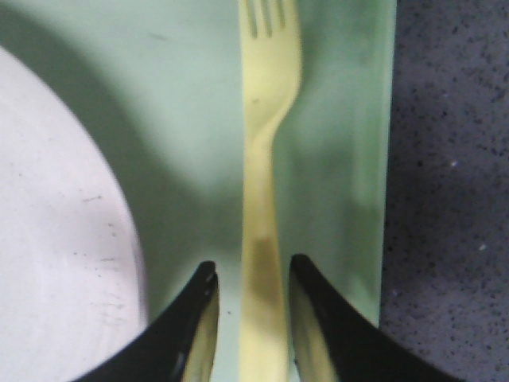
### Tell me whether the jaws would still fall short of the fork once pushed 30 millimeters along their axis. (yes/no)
Yes.

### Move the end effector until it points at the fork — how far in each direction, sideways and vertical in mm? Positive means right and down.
(3, -75)

